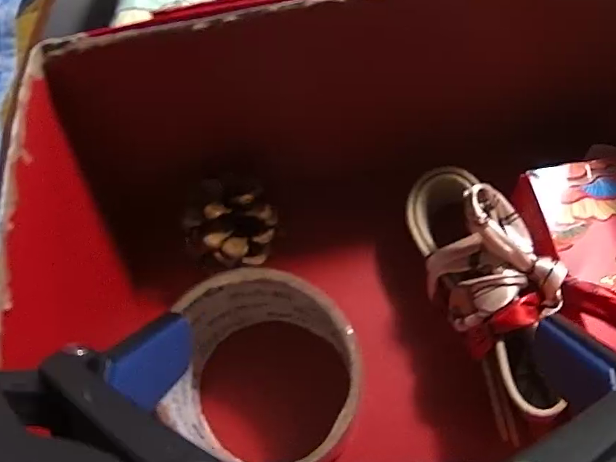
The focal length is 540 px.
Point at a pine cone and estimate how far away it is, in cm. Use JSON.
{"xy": [229, 221], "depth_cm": 25.4}
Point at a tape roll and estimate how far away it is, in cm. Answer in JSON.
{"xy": [272, 344], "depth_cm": 25.7}
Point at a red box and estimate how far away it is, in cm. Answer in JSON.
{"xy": [396, 83], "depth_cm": 25.0}
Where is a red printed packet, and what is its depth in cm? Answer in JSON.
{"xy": [605, 214], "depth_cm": 25.2}
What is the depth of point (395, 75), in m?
0.246
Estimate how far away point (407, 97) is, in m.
0.262
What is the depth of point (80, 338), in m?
0.187
